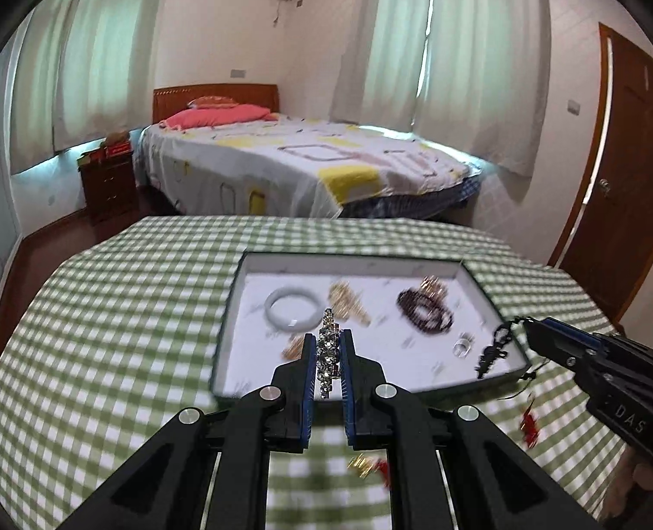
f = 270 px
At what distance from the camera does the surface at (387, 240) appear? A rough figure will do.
52 centimeters
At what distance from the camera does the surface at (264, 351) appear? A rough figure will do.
26 centimeters
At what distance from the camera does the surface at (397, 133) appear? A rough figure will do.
178 centimeters
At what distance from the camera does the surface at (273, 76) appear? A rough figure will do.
235 centimeters
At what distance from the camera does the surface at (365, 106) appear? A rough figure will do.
179 centimeters
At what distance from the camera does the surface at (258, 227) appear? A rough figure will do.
48 centimeters
